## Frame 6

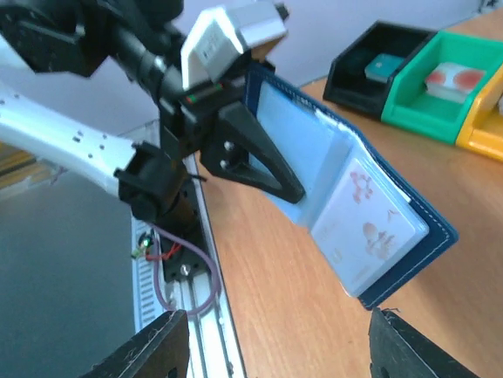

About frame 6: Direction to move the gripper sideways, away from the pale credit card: left.
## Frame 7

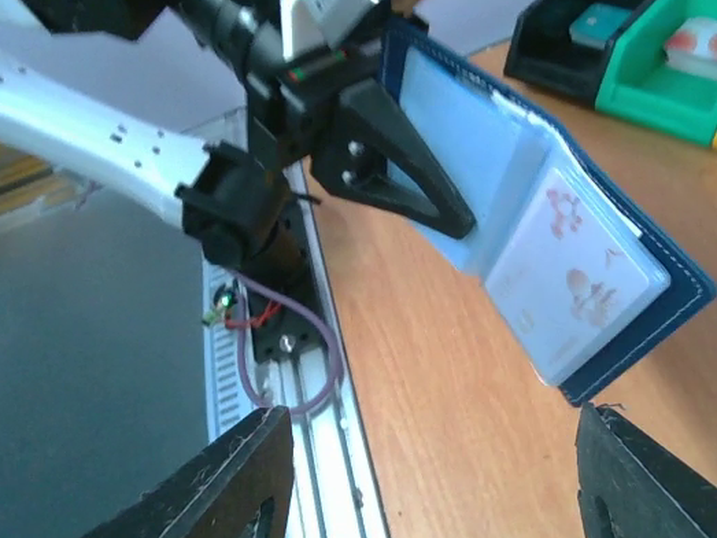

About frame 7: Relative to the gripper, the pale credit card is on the right.
